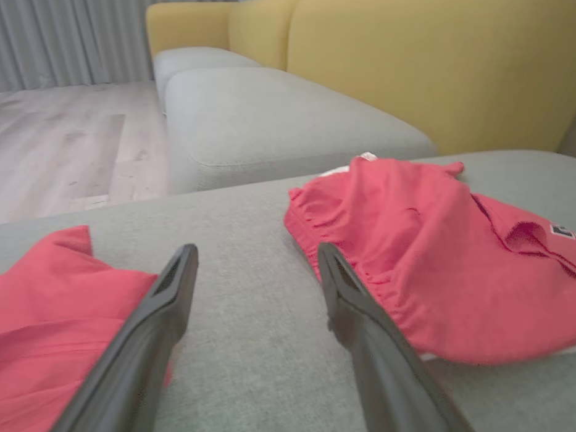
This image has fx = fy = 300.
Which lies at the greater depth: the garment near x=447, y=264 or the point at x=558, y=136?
point at x=558, y=136

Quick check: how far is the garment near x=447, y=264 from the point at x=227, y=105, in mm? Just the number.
665

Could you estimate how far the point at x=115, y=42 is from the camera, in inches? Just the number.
109.7

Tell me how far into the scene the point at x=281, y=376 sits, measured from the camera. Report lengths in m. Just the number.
0.164

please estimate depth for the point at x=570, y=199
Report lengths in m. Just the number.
0.374

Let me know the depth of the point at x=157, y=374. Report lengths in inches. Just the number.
2.5

